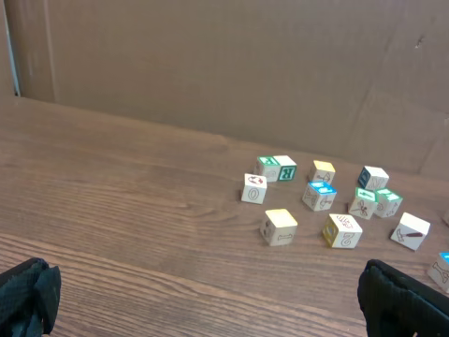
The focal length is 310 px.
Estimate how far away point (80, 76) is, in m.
0.677
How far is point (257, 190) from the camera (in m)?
0.420
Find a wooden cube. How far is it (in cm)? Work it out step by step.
Location: (279, 227)
Edge pixels: (260, 227), (296, 227)
Span in the image = 296 - 260 = 36 px
True span: about 4.2 cm
Depth = focal length * true span / span in the image = 310 * 4.2 / 36 = 36.2 cm
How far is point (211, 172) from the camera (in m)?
0.489
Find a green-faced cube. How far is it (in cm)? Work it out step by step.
Location: (364, 204)
Edge pixels: (360, 216), (368, 191)
Span in the image = sqrt((368 - 360)^2 + (216 - 191)^2) = 26 px
True span: about 3.7 cm
Depth = focal length * true span / span in the image = 310 * 3.7 / 26 = 44.1 cm
